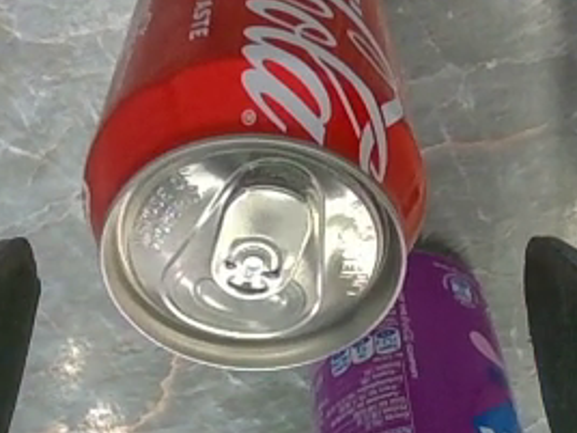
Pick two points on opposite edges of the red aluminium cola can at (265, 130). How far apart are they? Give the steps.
Actual span ≈ 5.9 cm
Edges: (84, 179), (398, 95)
Apparent span = √((398 - 84)² + (179 - 95)²) = 325 px
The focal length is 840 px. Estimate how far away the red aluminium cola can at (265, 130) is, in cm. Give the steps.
Distance from the camera = focal length × actual span / apparent span = 840 × 5.9 / 325 = 15.2 cm
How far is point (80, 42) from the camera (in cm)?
25.0
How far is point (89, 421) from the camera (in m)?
0.35
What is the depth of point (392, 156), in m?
0.15
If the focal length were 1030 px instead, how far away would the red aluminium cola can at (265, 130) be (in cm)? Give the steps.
Distance from the camera = focal length × actual span / apparent span = 1030 × 5.9 / 325 = 18.7 cm
